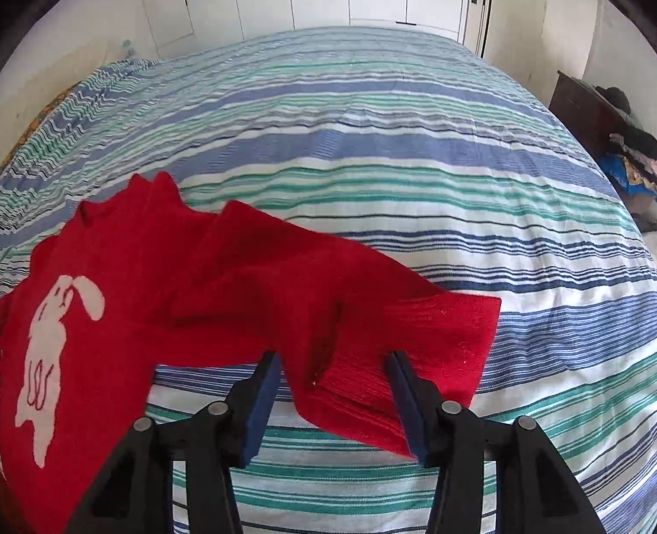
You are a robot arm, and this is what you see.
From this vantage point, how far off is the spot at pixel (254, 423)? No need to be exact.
Roughly 7 cm.
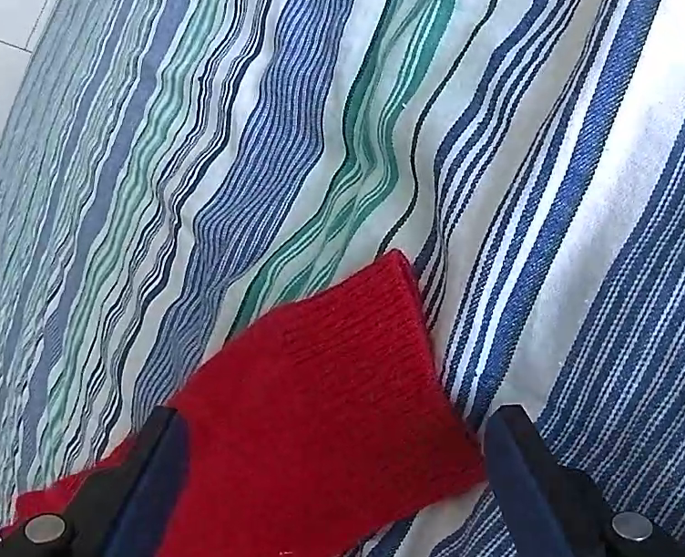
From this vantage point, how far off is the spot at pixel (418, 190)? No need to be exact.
Roughly 18 cm.
